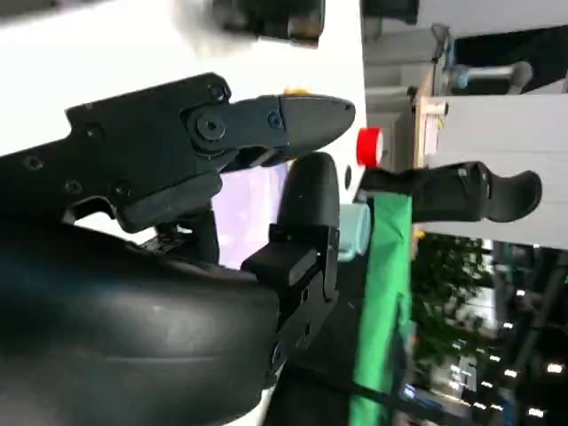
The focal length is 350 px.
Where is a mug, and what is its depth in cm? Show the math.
Pixel: (353, 215)
Edges: (353, 257), (356, 203)
Apparent size = √((356 - 353)² + (257 - 203)²) = 54 px
Real size ≈ 8.4 cm
Distance from the camera = focal length × real size / apparent size = 350 × 8.4 / 54 = 54.4 cm
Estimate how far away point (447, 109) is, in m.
1.840
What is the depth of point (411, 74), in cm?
193.6
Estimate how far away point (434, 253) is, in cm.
413.2
